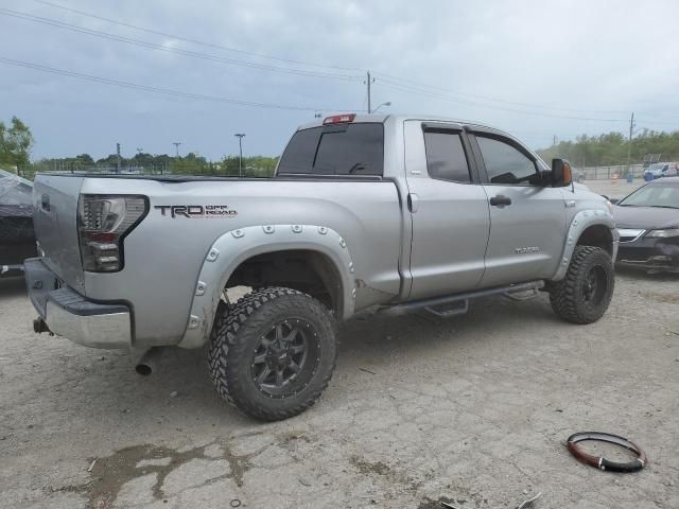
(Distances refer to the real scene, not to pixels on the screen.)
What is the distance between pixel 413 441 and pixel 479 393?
33.9 inches

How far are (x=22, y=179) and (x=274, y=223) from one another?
18.0 feet

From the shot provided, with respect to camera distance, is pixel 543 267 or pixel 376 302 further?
pixel 543 267

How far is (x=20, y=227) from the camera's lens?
635 cm

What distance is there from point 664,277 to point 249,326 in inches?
277

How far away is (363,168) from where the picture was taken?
413 centimetres

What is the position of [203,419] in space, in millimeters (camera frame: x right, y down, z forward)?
(-844, 1022, 3420)

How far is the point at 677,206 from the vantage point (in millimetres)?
8367

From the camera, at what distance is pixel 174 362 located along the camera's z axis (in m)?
4.39

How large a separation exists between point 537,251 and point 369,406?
223 centimetres

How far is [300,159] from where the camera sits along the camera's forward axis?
15.9 feet

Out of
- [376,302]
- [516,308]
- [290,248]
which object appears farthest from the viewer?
[516,308]

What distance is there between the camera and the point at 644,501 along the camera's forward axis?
99.7 inches

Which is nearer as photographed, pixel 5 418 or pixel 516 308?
pixel 5 418

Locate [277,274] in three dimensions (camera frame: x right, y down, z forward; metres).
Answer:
(-0.42, 0.13, 3.76)

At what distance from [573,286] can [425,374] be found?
1.95m

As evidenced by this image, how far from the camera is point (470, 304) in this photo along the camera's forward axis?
6238 mm

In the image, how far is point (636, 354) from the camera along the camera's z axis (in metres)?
4.56

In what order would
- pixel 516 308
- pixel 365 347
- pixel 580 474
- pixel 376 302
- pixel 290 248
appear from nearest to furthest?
1. pixel 580 474
2. pixel 290 248
3. pixel 376 302
4. pixel 365 347
5. pixel 516 308

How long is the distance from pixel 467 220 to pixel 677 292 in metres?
4.31

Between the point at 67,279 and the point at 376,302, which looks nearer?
the point at 67,279

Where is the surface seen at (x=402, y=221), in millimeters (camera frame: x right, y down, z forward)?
(434, -230, 3793)

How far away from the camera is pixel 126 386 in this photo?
3.93 metres
